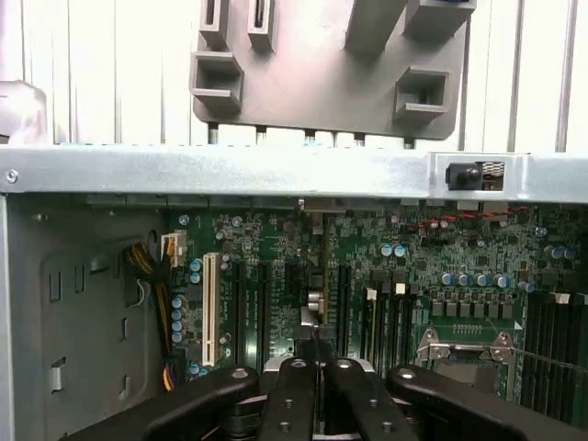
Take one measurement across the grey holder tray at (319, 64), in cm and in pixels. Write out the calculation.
Real size ≈ 20.3 cm
Opposite edges: (198, 51), (461, 70)
Size in pixels = √((461 - 198)² + (70 - 51)²) = 264 px
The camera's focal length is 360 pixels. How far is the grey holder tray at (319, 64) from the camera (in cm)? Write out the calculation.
Depth = focal length × real size / size in pixels = 360 × 20.3 / 264 = 27.7 cm
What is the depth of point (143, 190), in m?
0.130
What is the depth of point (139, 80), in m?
0.295
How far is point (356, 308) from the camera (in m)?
0.281
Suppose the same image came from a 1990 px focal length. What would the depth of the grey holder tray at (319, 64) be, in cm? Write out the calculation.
Depth = focal length × real size / size in pixels = 1990 × 20.3 / 264 = 153.0 cm
